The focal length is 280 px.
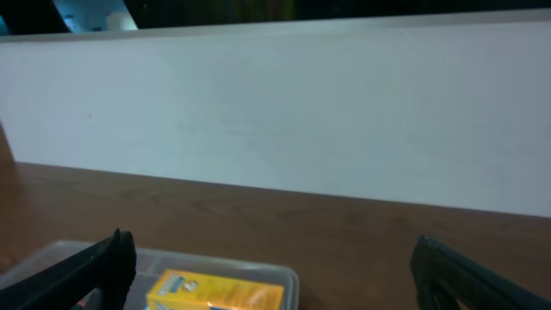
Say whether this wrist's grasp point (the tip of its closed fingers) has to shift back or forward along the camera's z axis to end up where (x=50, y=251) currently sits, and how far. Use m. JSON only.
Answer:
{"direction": "forward", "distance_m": 0.248}

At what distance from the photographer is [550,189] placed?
0.527m

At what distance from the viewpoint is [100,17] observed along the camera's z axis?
2.599 ft

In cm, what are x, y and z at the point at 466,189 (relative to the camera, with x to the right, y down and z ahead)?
(39.4, 7.2, 56.5)

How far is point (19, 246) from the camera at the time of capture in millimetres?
502

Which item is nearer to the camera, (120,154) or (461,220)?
(461,220)

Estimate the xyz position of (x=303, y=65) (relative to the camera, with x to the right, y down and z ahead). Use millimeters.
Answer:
(62, -178, 567)

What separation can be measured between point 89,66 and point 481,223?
0.948m

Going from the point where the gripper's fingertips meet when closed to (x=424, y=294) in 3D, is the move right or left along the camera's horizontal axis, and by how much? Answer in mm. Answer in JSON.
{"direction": "right", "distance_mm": 48}

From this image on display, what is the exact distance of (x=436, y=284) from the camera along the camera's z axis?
8.3 cm

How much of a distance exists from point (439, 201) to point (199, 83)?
0.585m

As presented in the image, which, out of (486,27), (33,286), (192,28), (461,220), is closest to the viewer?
(33,286)

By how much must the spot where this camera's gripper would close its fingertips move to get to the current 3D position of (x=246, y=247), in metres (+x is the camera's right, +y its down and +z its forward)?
(-0.046, 0.129, 0.392)

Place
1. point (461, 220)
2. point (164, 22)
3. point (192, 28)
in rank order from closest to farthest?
point (461, 220)
point (192, 28)
point (164, 22)

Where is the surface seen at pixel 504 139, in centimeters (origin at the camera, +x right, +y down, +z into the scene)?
(43.3, -2.8, 51.9)

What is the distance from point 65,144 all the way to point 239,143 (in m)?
0.549

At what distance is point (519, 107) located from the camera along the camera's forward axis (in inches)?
19.51

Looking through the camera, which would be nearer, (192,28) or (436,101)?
(436,101)

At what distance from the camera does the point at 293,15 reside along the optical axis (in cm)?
63.6

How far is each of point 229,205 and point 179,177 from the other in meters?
0.203

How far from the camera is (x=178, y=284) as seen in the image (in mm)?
302

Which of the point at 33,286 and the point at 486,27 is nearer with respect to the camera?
the point at 33,286

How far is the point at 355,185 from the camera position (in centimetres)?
62.3

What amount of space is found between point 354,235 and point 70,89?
0.796m

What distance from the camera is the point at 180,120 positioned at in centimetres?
68.3

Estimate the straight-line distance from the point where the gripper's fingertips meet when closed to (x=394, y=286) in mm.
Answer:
384

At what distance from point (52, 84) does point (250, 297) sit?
81.3cm
